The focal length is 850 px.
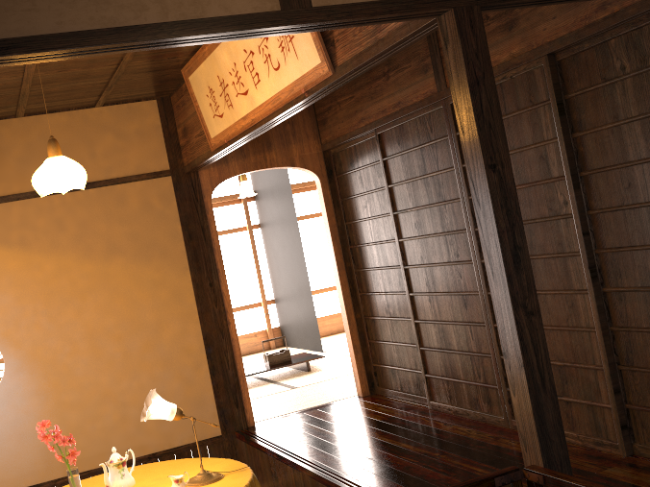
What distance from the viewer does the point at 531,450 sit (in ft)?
9.55

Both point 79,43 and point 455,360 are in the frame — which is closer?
point 79,43

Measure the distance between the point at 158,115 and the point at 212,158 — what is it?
89 cm

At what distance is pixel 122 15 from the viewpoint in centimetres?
243

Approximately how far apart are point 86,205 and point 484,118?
3984mm

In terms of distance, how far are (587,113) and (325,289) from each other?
24.4ft

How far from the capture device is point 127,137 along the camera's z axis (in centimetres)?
628

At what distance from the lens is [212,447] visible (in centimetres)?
638

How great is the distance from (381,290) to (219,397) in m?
1.47

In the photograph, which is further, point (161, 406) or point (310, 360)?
point (310, 360)

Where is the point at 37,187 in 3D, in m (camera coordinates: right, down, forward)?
(-2.00, -0.39, 5.80)

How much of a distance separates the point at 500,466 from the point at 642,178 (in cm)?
162

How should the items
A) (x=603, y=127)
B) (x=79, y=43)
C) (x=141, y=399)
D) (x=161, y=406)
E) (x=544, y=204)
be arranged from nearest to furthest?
(x=79, y=43), (x=603, y=127), (x=544, y=204), (x=161, y=406), (x=141, y=399)

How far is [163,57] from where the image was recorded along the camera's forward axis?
17.0 ft

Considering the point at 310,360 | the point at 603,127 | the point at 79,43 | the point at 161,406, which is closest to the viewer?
the point at 79,43

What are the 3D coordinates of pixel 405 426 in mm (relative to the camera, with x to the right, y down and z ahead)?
(525, 1204, 5682)

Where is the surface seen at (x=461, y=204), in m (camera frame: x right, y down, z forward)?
(0.82, -0.24, 5.22)

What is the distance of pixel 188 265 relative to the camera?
6.39 metres

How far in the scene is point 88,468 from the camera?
6025 millimetres

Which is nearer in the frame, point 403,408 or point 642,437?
point 642,437

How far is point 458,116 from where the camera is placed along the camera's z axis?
2.93m

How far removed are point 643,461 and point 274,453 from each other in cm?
236

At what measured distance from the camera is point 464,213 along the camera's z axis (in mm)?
5169
